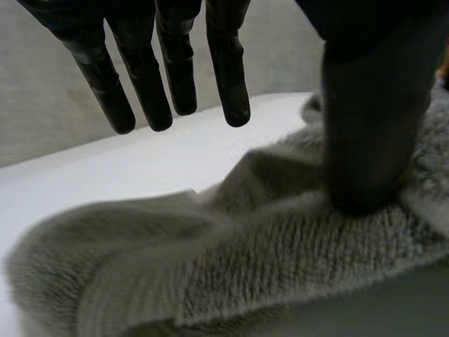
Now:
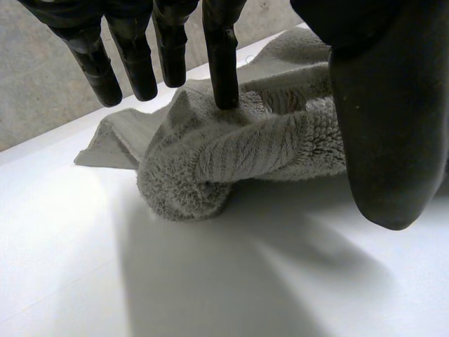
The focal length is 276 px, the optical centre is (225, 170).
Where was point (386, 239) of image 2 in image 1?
out of view
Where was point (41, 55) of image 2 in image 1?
out of view
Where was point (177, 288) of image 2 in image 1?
out of view
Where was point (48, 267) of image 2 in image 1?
out of view
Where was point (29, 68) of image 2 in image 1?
out of view
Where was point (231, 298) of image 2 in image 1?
out of view
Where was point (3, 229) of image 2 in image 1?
out of view
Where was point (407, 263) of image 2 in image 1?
out of view
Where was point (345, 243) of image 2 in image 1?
out of view
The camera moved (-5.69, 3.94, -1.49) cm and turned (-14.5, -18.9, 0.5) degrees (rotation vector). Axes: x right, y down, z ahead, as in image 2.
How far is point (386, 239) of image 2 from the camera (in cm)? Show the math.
In image 1: out of view, so can't triangulate
Depth ≈ 11.9 cm
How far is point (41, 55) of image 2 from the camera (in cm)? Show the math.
In image 1: out of view, so can't triangulate
Depth ≈ 54.5 cm
